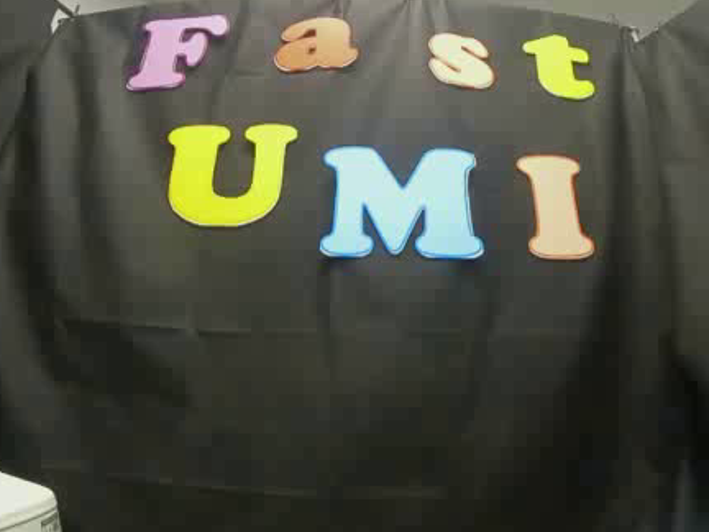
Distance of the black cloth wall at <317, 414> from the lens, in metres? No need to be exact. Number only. 1.06
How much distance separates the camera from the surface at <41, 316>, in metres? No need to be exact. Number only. 1.07
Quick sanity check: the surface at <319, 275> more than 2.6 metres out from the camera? No.
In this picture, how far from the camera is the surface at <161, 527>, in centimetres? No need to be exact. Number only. 95
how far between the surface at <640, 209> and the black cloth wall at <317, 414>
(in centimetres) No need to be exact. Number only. 94
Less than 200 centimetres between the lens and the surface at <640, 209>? Yes.
